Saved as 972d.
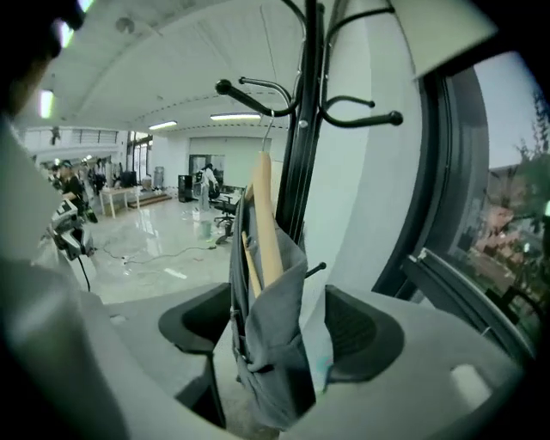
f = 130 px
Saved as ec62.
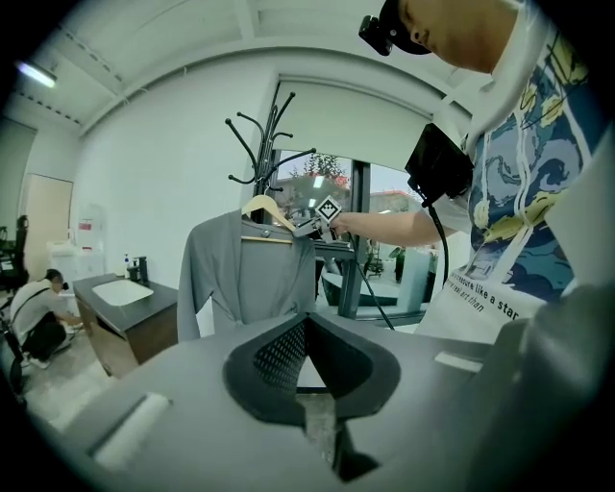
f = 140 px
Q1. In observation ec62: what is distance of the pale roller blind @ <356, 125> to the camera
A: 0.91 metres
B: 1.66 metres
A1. A: 0.91 metres

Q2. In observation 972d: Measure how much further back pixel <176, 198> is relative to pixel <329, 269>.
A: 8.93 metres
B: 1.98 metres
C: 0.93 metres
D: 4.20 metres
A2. D: 4.20 metres

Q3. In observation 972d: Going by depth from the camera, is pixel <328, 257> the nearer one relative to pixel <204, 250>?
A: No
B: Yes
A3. B: Yes

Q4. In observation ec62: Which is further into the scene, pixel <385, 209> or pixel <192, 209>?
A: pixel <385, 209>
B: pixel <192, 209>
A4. A: pixel <385, 209>

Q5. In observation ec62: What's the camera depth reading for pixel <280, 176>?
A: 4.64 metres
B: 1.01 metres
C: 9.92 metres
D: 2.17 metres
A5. B: 1.01 metres

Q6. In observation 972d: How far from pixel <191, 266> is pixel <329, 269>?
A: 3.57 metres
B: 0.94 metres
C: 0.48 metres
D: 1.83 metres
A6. D: 1.83 metres

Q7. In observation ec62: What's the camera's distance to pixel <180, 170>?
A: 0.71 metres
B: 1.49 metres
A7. A: 0.71 metres

